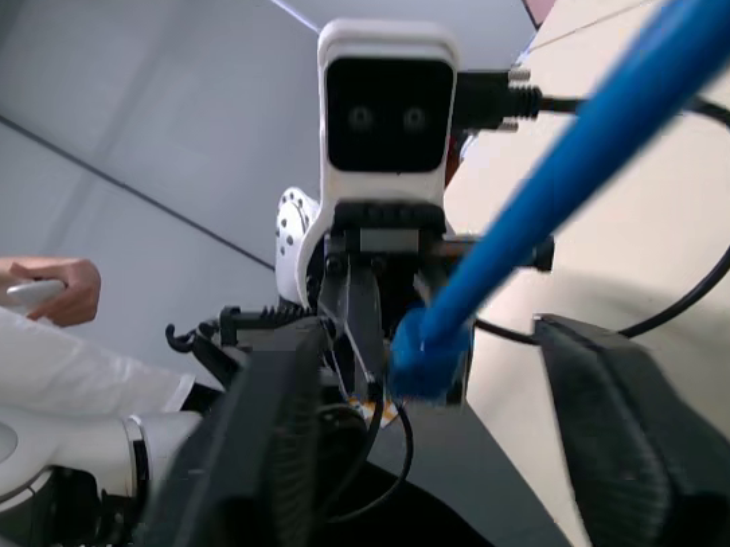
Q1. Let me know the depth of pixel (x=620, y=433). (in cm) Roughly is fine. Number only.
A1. 7

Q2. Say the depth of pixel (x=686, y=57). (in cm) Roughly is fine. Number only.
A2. 4

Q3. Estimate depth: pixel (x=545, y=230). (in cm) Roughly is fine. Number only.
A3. 6

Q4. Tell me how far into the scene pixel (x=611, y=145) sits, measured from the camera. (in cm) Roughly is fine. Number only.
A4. 5

